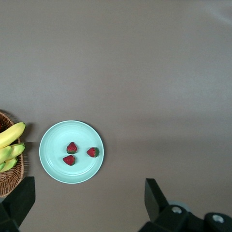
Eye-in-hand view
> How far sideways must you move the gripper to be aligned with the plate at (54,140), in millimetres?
left 140 mm
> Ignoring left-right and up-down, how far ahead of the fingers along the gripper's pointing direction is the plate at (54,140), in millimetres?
422 mm
